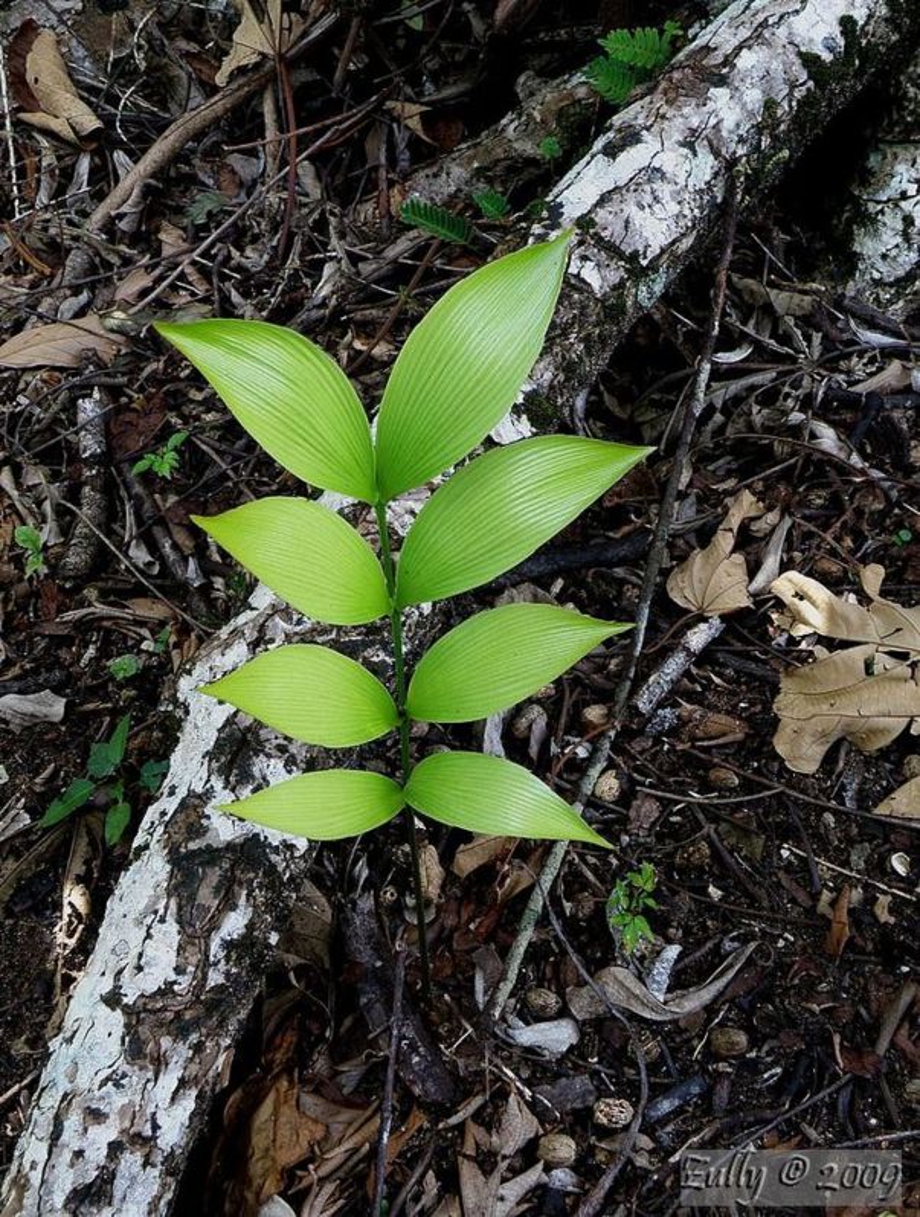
**Before I do anything, I need to know how wide the plant stem at [406, 741] is. I need it in centimeters.**
0.4

**Which has the bigger maximum extent, the green leaf at [466, 365] or the plant stem at [406, 741]?**
plant stem

**what length is the thin stick at [636, 636]
I need it in centimeters.**
39.8

